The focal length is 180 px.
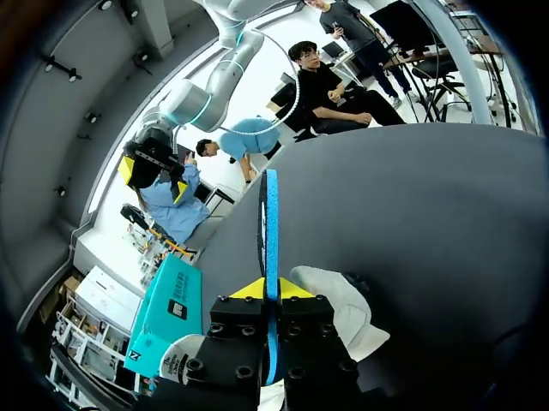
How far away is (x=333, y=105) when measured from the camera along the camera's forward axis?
52.04 inches

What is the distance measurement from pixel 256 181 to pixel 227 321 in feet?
2.588

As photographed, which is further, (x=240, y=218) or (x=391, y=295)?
(x=240, y=218)

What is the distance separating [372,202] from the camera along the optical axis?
250mm

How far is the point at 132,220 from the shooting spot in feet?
6.555

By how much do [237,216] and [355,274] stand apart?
59.7 cm

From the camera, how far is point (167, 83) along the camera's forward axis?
2.004 m

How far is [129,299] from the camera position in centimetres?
207.7

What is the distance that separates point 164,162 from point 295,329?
0.343m

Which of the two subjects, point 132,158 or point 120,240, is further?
point 120,240

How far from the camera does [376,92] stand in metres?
1.001

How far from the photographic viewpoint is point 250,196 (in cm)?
76.6

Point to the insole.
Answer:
(272, 223)

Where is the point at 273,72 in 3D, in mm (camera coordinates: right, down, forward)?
(6, -2646, 2753)

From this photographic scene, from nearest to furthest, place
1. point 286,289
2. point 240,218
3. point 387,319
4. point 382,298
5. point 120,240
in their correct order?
point 286,289, point 387,319, point 382,298, point 240,218, point 120,240

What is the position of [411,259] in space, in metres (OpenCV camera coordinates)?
(0.153, 0.055, 0.152)

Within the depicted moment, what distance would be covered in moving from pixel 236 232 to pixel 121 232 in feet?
11.258

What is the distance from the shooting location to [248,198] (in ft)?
2.585
